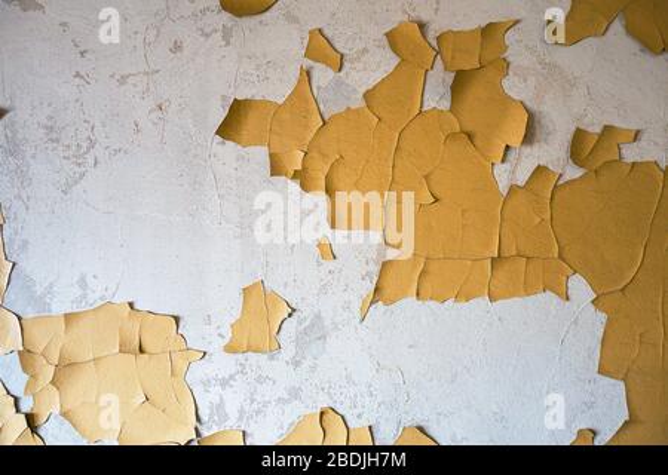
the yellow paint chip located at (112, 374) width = 0.200m.
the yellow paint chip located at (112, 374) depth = 1.075m.
